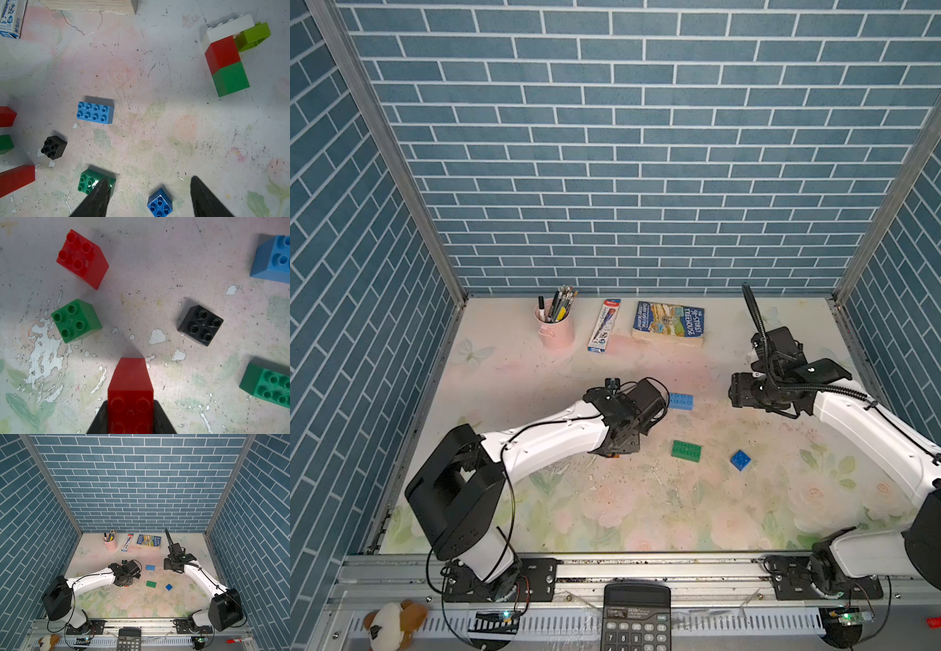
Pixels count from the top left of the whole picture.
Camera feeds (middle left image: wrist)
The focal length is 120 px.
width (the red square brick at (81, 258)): 3 centimetres
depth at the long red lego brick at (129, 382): 9 centimetres
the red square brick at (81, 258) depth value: 11 centimetres
